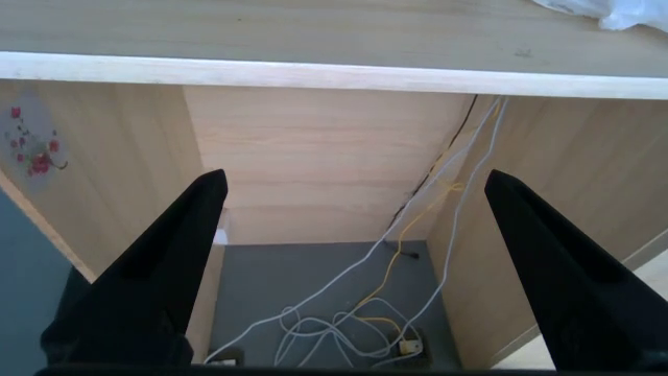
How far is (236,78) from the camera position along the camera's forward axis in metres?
0.240

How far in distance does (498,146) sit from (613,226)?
33.4 cm

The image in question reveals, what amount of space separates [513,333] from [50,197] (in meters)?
0.897

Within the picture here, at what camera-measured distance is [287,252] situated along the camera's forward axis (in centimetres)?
118.2

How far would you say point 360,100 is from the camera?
81.3 centimetres

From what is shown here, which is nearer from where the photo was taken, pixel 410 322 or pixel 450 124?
pixel 450 124

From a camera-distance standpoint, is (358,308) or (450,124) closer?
(450,124)

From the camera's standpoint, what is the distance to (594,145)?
1.913 feet

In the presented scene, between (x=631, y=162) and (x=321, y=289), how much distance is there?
0.845 meters

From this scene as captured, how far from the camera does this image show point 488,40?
288mm

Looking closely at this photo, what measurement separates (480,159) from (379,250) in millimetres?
475

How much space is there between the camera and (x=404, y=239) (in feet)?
4.065

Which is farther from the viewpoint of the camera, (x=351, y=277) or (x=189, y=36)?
(x=351, y=277)

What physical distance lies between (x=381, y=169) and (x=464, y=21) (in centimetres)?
68.5

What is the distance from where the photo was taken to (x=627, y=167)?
20.62 inches

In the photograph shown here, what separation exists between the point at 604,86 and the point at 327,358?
95.1cm

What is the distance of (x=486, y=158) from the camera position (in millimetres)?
872

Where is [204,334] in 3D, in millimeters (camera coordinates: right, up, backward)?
(-359, -373, -957)

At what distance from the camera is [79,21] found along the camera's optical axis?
0.841ft

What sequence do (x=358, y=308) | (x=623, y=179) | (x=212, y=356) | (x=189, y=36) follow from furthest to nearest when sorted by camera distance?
(x=358, y=308)
(x=212, y=356)
(x=623, y=179)
(x=189, y=36)

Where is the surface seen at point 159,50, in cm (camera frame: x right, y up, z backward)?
(-12.0, 10.3, -23.5)

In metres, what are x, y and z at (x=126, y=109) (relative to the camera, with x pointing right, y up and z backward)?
(-0.316, 0.139, -0.523)

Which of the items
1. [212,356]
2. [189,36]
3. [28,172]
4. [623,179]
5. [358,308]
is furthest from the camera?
[358,308]
